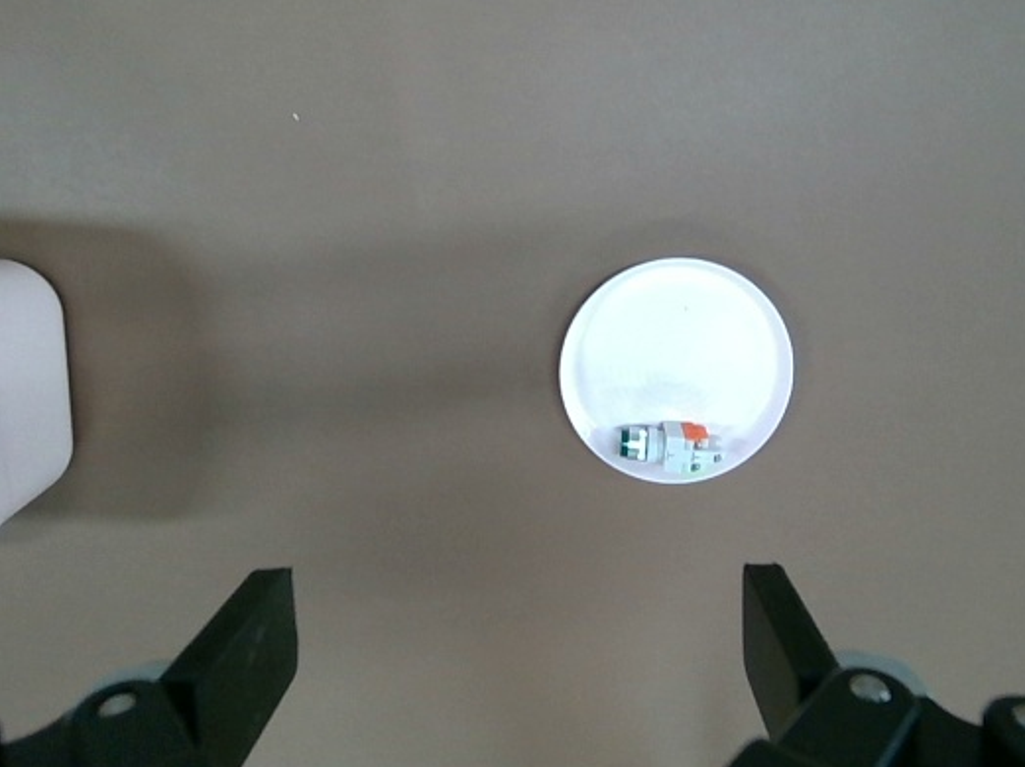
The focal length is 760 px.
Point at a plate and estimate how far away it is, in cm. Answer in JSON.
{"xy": [679, 341], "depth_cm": 61.1}
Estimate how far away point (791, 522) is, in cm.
64.2
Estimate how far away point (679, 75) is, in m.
0.576
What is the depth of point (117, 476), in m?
0.644
